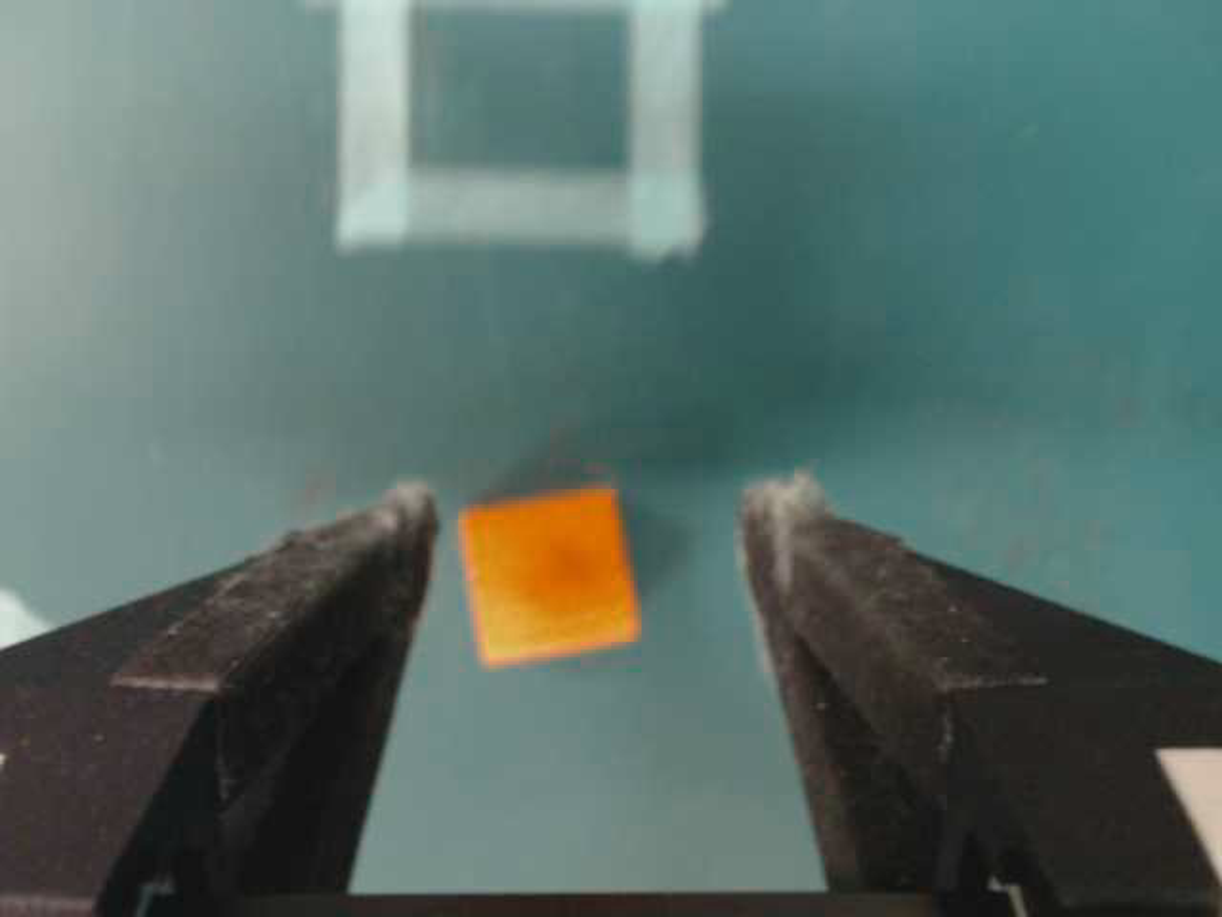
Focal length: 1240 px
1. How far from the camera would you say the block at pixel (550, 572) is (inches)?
That's 8.1 inches.
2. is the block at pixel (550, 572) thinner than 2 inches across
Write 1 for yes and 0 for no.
1
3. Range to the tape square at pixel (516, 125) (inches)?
9.2 inches or so.
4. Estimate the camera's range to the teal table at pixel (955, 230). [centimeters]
The teal table at pixel (955, 230) sits about 23.8 centimeters away.
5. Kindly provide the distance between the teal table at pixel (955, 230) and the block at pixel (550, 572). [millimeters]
The distance is about 104 millimeters.
